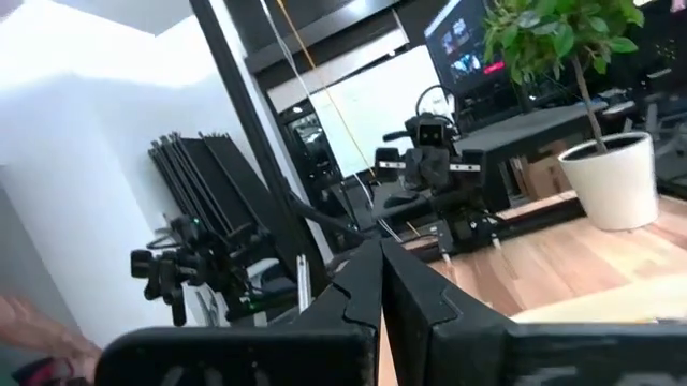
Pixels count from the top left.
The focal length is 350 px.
As far as I can tell, point <310, 298> is 2.6 feet from the camera.
Looking at point <443, 33> and point <161, 97>, the camera sits closer to point <443, 33>.
The camera is separated from point <103, 325> by 10.0 feet.
From where the picture was taken, point <101, 315> is about 9.9 feet away.
Point <107, 87> lies at roughly 9.5 feet from the camera.
